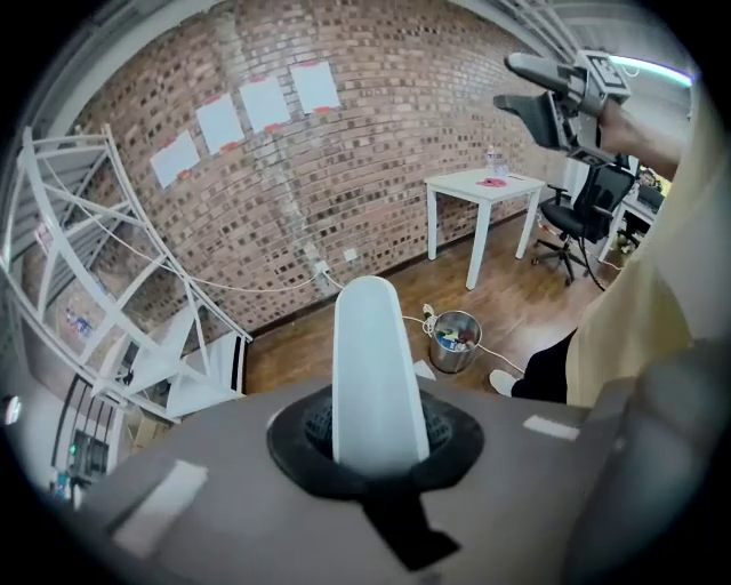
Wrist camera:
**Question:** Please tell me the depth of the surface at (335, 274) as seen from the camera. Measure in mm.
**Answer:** 1368 millimetres

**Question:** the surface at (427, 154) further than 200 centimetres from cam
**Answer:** no

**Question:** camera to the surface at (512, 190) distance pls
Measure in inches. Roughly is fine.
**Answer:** 31 inches

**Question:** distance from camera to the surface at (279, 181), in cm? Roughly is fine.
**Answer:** 84 centimetres

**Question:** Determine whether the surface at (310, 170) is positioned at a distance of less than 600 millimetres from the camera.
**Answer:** no

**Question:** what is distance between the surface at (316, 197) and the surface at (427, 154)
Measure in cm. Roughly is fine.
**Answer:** 87 centimetres

